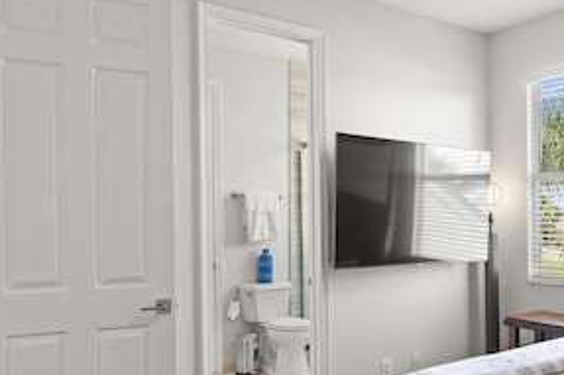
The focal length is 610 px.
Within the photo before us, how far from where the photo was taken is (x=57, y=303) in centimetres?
272

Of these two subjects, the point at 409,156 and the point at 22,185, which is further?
the point at 409,156

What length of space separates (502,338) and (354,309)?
1339mm

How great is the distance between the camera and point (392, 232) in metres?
3.87

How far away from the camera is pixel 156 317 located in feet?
9.51

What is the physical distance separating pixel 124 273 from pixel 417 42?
2.60 metres

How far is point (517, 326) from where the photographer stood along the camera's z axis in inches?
151

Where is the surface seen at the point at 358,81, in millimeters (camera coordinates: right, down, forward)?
(507, -675, 3980)

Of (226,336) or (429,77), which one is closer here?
(429,77)

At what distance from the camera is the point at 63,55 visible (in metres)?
2.82

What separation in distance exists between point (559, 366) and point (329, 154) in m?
2.08

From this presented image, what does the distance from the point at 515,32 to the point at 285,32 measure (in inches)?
73.0

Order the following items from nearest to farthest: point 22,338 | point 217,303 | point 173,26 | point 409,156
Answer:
1. point 22,338
2. point 173,26
3. point 409,156
4. point 217,303

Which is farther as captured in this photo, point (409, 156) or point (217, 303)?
point (217, 303)

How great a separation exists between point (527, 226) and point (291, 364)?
6.94 ft

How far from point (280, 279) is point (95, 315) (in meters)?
2.76

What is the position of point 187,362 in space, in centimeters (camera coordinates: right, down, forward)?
(-49, 93, 321)

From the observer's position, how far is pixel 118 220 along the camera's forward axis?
113 inches

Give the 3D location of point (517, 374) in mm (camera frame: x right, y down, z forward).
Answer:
(775, 613, 1897)

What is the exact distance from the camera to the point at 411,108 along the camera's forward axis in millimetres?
4202

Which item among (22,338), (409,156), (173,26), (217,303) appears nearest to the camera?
(22,338)

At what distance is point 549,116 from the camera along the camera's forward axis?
13.9 ft

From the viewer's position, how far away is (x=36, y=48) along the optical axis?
9.10 feet
